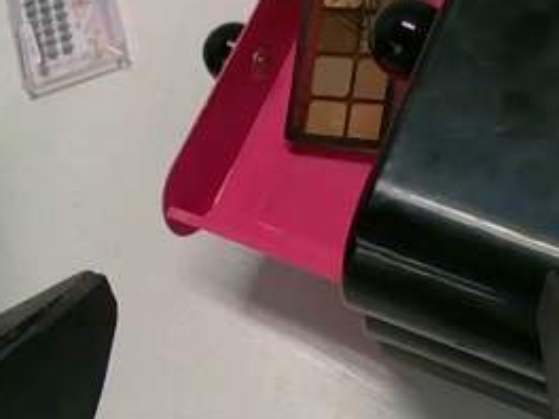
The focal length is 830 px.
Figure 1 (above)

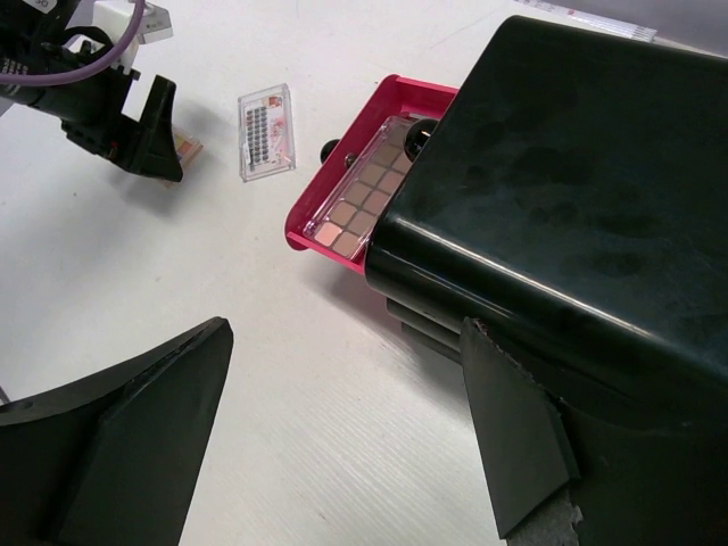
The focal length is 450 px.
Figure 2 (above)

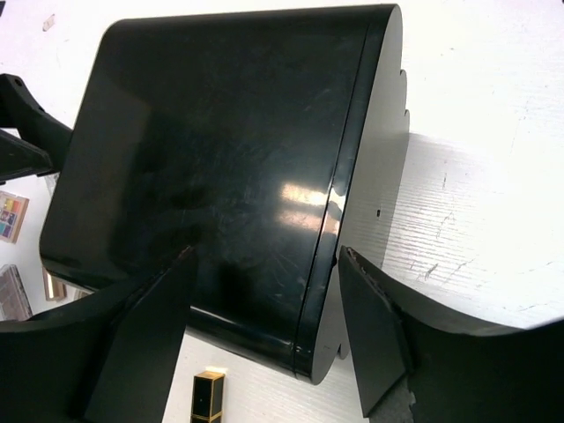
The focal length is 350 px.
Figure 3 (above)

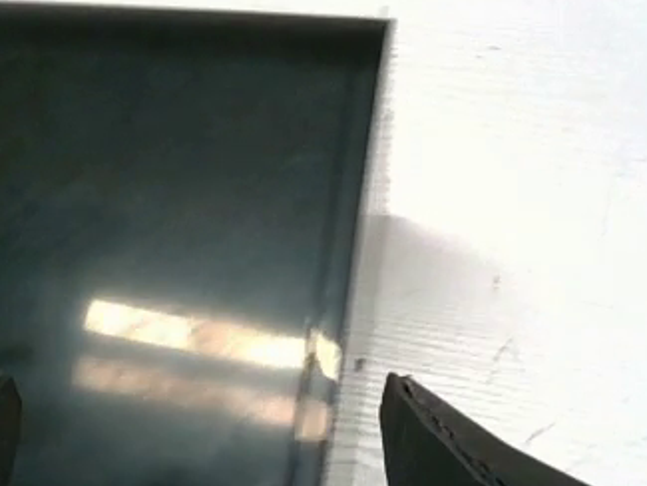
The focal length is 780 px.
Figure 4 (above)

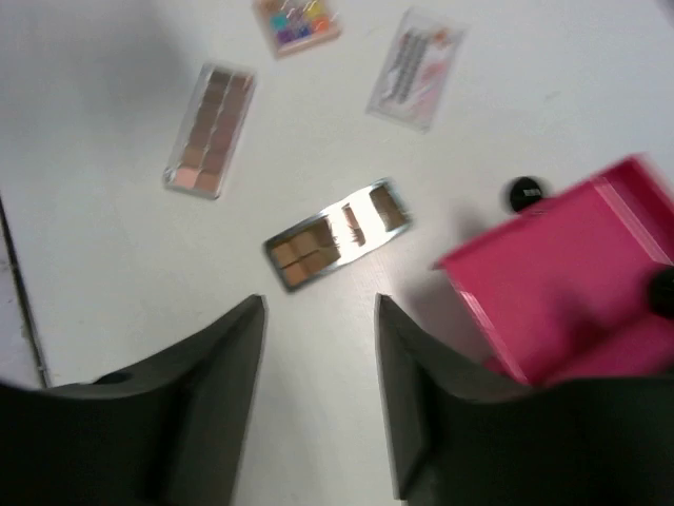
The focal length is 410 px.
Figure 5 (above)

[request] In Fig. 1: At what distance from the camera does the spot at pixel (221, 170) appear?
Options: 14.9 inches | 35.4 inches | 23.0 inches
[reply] 14.9 inches
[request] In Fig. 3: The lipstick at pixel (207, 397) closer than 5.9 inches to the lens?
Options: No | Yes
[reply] No
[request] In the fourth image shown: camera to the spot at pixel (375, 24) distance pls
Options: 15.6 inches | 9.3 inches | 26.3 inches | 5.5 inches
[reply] 9.3 inches
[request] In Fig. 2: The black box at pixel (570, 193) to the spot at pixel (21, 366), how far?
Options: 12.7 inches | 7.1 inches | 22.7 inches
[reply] 22.7 inches
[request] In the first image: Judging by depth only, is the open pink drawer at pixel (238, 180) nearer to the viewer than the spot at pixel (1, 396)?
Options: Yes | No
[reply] No
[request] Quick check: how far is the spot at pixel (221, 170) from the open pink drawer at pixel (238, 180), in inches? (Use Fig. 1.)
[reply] 0.4 inches
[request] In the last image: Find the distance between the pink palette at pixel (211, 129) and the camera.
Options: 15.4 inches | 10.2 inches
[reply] 15.4 inches
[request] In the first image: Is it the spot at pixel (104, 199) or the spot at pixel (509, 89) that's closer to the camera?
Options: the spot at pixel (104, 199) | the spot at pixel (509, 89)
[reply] the spot at pixel (509, 89)
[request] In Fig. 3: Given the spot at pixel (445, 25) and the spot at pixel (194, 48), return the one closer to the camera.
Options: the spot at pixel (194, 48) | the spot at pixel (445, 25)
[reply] the spot at pixel (194, 48)
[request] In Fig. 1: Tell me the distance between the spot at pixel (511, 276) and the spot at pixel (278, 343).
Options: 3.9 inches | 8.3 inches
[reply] 8.3 inches
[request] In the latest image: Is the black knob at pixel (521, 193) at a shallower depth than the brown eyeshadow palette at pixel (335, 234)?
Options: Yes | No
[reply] Yes
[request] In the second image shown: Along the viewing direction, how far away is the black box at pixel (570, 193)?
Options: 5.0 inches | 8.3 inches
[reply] 8.3 inches
